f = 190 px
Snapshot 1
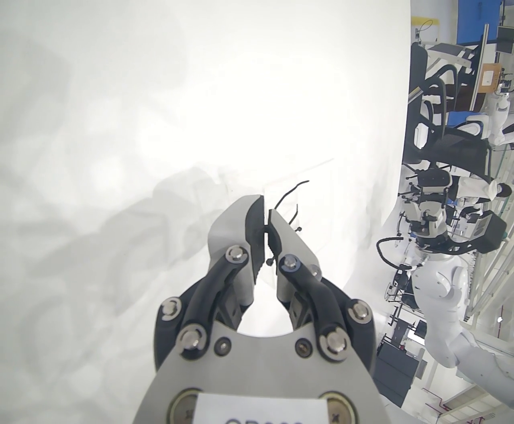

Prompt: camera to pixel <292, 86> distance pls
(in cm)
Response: about 17.5 centimeters

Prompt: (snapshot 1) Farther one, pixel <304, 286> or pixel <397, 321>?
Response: pixel <397, 321>

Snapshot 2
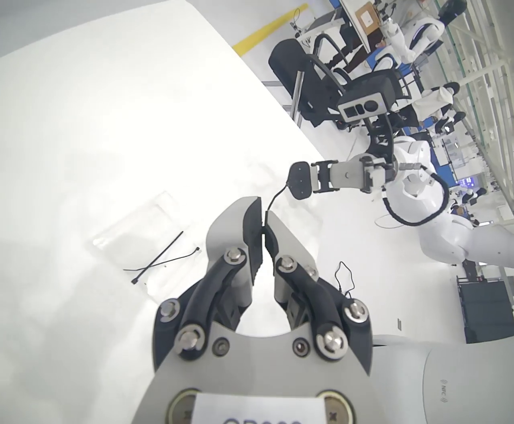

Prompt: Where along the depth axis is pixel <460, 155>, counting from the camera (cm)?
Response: about 405.7 centimeters

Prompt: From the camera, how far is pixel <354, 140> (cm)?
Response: about 316.7 centimeters

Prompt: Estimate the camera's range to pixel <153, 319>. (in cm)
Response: about 21.9 centimeters

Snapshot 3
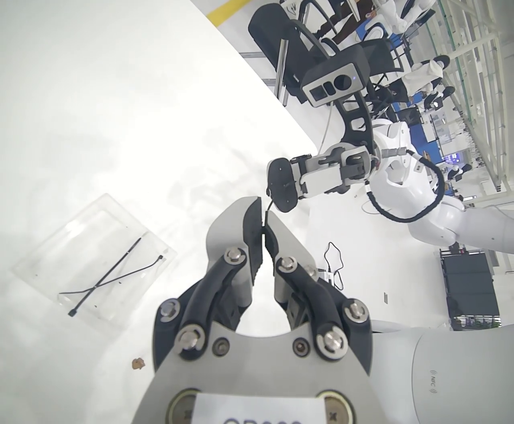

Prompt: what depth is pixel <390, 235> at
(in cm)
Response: about 324.8 centimeters

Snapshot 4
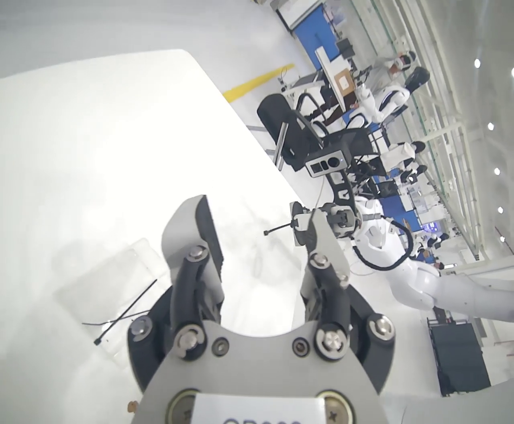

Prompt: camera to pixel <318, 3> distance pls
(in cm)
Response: about 385.6 centimeters

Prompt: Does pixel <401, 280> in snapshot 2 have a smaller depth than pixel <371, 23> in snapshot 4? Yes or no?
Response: yes

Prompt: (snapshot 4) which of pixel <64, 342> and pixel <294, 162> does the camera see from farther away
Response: pixel <294, 162>

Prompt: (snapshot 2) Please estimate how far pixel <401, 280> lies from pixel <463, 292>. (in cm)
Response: about 416.1 centimeters

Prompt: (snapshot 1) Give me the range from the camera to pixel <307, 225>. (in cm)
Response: about 25.5 centimeters

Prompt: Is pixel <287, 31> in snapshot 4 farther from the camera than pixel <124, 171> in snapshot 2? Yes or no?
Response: yes

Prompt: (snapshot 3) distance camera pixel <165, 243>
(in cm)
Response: about 24.2 centimeters

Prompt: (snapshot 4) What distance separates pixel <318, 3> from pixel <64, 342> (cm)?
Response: about 613.2 centimeters

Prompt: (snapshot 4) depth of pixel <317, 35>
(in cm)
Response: about 422.7 centimeters

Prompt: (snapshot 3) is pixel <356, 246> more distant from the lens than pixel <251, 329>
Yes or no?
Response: yes

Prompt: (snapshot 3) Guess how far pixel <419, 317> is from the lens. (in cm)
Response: about 343.1 centimeters

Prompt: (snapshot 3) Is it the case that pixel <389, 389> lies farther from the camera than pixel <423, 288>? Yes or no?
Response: no

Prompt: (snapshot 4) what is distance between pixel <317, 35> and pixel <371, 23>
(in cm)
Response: about 141.5 centimeters

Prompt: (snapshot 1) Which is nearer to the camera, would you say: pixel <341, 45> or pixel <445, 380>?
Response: pixel <341, 45>

